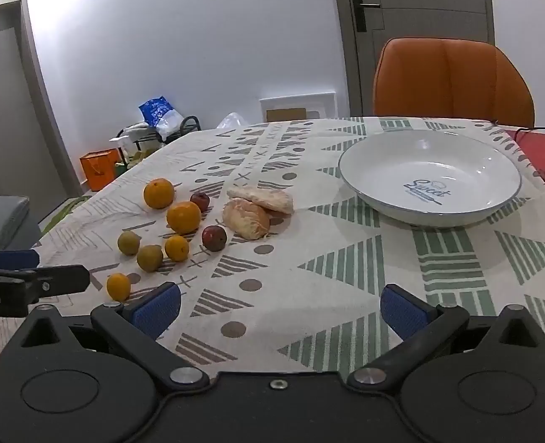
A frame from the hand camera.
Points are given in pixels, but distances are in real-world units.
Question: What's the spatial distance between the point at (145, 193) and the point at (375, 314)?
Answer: 32.3cm

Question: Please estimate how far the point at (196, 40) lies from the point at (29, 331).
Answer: 204.4cm

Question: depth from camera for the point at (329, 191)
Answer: 35.9cm

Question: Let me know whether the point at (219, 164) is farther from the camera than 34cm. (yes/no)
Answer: Yes

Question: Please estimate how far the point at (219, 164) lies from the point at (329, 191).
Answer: 20.5cm

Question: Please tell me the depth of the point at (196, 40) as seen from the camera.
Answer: 169.3cm

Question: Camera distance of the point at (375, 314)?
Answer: 20.7cm

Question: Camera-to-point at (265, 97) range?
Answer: 180.4cm

